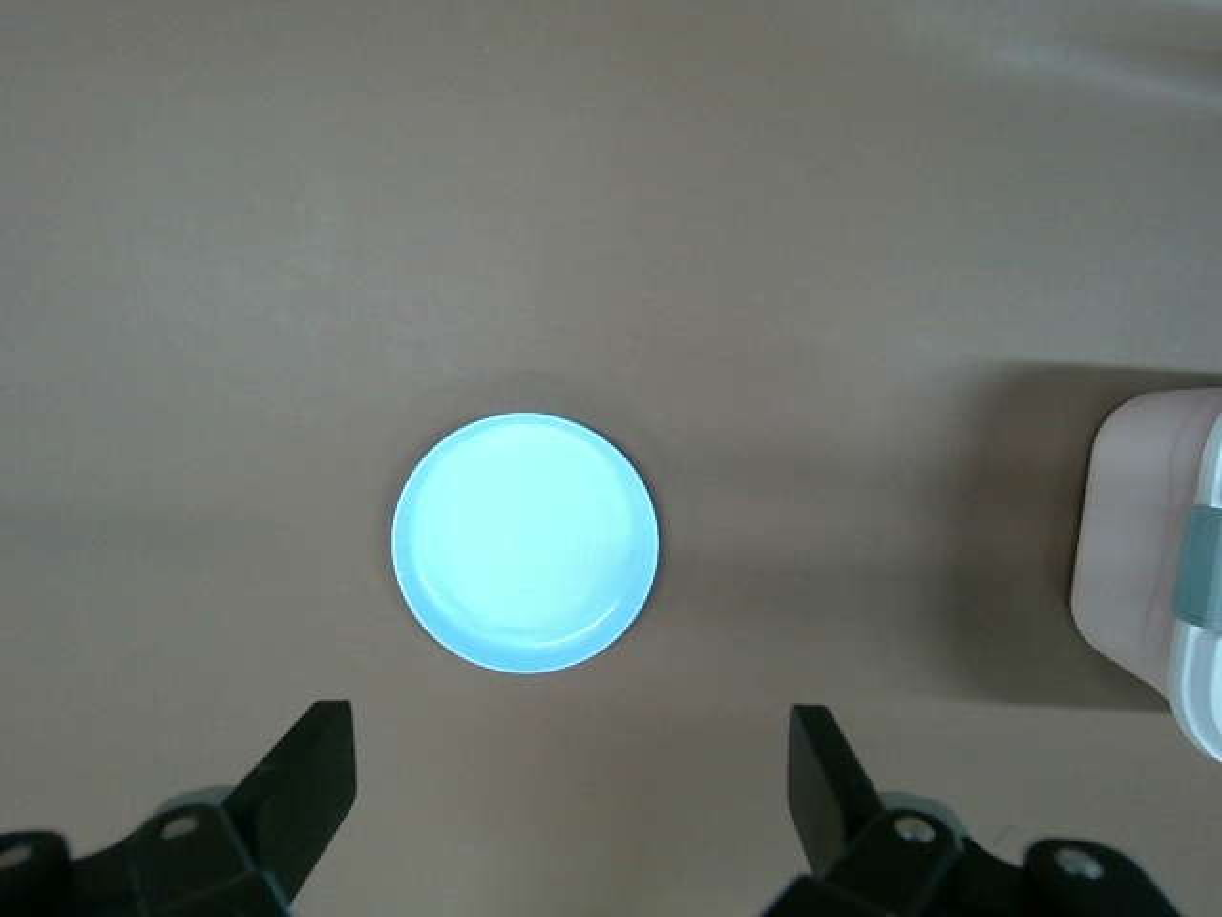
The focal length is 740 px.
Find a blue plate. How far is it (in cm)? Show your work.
Position in the image: (529, 541)
Opposite edges: (392, 543), (659, 543)
Apparent size = 659 − 392 = 267 px
Real size ≈ 18.7 cm
Depth = focal length × real size / apparent size = 740 × 18.7 / 267 = 51.8 cm
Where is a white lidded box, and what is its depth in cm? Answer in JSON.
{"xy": [1165, 553], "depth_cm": 44.1}
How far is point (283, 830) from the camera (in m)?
0.120
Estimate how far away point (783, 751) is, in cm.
56.2
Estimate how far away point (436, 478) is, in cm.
52.2
